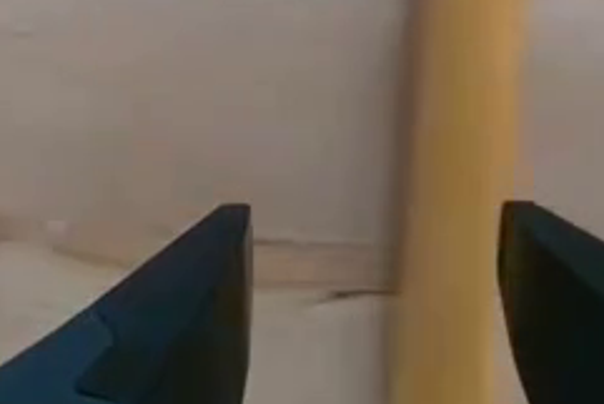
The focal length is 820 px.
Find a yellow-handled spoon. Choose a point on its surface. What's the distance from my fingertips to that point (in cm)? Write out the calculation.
Where the fingertips would meet: pixel (384, 236), depth ≈ 10.9 cm
Yellow-handled spoon: pixel (452, 400), depth ≈ 13.5 cm
Forward = object depth - fingertip depth = 13.5 - 10.9 = 2.6 cm
Right of the fingertips ≈ 1.4 cm
Down from the fingertips ≈ 3.2 cm
Total distance = √(forward² + right² + down²) = √(2.6² + 1.4² + 3.2²) = 4.4 cm
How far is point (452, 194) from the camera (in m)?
0.128
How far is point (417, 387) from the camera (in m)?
0.135
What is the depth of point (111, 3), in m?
0.121
